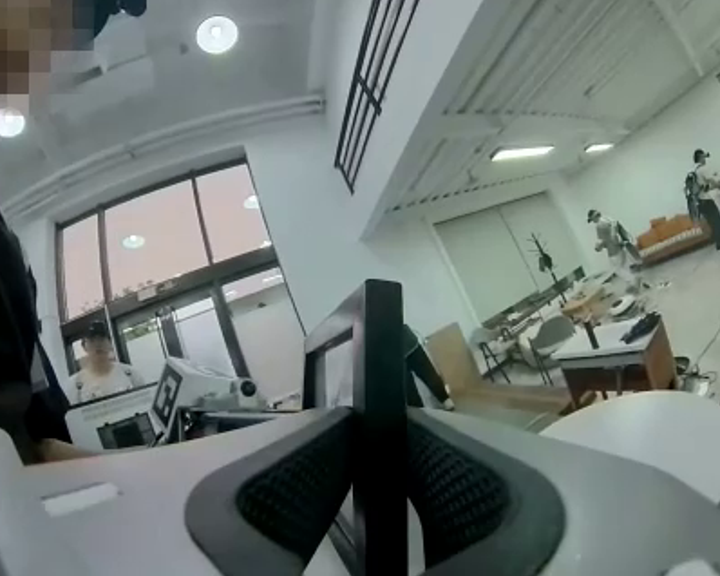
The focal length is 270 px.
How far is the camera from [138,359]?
309.9 centimetres

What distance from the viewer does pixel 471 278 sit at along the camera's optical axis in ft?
13.673

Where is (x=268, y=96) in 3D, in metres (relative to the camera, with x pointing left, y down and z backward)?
(1.421, -2.859, -3.505)

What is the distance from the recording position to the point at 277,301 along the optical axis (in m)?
3.626

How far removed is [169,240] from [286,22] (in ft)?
11.058

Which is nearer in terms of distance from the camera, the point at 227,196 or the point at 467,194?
the point at 227,196

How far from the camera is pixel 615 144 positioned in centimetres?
367.0

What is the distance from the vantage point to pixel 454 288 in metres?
3.967

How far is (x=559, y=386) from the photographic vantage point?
2183mm

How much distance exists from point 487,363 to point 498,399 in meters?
1.133

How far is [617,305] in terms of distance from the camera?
2.834 m

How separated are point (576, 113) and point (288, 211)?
4244 millimetres

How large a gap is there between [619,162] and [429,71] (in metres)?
5.319

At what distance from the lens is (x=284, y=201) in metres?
3.657

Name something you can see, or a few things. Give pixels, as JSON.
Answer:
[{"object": "table", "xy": [652, 444]}]

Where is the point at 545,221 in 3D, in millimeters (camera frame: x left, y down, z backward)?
(-3780, -1318, -4786)

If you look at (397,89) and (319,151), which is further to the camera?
(319,151)

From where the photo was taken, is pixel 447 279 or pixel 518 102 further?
pixel 447 279
